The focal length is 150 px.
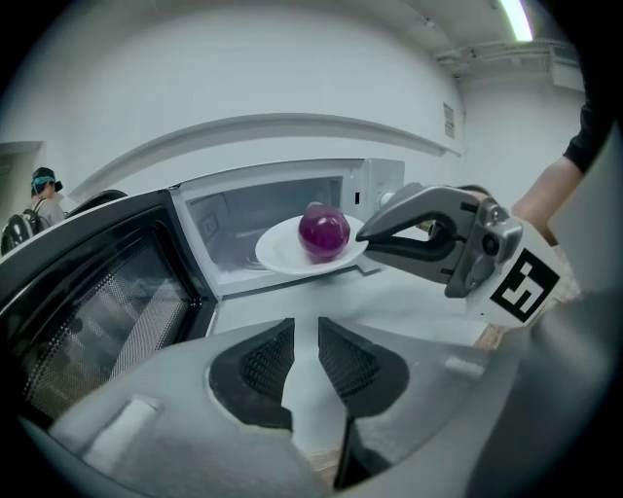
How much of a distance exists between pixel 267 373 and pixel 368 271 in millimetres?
336

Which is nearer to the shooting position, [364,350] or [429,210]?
[364,350]

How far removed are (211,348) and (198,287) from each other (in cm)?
21.1

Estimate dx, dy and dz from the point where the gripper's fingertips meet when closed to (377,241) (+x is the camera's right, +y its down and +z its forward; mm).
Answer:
(59, -58, 26)

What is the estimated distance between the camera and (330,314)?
0.857 ft

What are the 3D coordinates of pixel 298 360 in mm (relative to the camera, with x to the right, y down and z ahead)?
(-15, 171, 189)

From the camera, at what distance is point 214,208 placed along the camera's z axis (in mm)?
391

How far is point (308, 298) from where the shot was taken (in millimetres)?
302

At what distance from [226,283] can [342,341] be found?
0.283 m

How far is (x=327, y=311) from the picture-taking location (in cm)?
26.8

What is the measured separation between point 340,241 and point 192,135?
0.264 meters

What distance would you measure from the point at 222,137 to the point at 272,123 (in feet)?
0.261

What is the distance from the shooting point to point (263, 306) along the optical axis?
288mm

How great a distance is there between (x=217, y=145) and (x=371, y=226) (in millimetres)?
243

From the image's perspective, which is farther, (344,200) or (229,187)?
(344,200)

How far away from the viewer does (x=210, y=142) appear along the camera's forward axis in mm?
171

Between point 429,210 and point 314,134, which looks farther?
point 314,134

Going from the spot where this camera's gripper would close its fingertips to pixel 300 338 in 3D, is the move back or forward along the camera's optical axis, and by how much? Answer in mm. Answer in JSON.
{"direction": "forward", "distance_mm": 112}

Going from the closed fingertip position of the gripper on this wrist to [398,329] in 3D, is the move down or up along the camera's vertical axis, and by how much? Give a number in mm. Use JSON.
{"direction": "down", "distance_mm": 91}

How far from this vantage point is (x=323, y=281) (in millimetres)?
345

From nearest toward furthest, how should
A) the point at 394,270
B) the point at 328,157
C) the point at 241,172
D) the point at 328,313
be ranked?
the point at 241,172 → the point at 328,157 → the point at 328,313 → the point at 394,270

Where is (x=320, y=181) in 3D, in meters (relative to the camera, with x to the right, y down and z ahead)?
(0.032, -0.171, 0.365)

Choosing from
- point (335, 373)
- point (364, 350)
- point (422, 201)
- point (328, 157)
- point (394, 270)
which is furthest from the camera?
point (394, 270)

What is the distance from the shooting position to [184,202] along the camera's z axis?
195mm

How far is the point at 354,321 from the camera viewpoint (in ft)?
0.793

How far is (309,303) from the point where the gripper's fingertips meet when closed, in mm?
190

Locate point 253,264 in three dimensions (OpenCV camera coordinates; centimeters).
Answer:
(-13.1, 4.2, 33.8)
